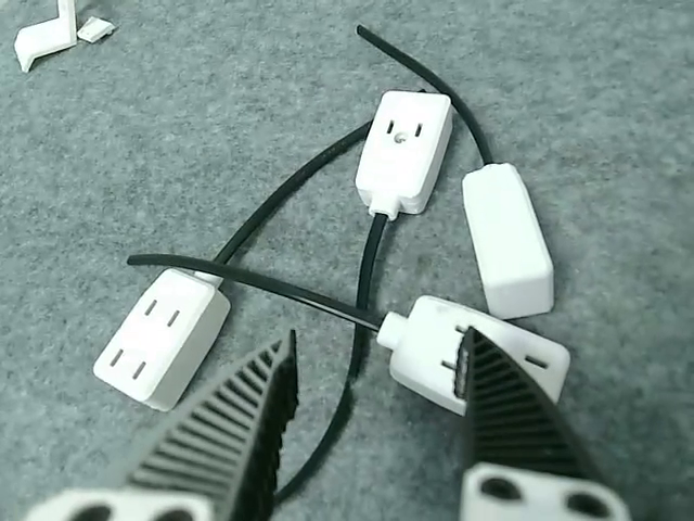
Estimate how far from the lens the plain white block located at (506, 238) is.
The camera is 0.157 m from the plain white block located at (506, 238).
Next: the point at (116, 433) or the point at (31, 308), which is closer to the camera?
That would be the point at (116, 433).
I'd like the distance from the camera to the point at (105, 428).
Looks like 0.190 m.
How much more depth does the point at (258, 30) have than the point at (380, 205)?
The point at (258, 30) sits 0.092 m further back.
